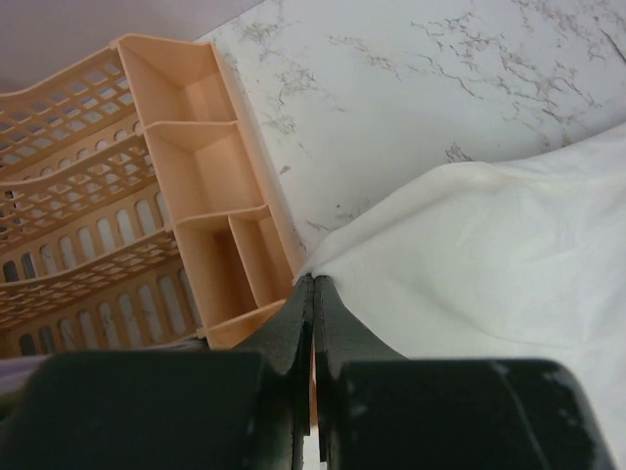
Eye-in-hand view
By my estimate, the point at x=253, y=207 is 12.9 inches from the camera.
The point at x=115, y=103 sits 14.4 inches from the camera.
Comparing the point at x=531, y=200 and the point at x=202, y=49, the more distant object is the point at x=202, y=49.
The image puts the point at x=96, y=23 at a depth of 13.0 inches.
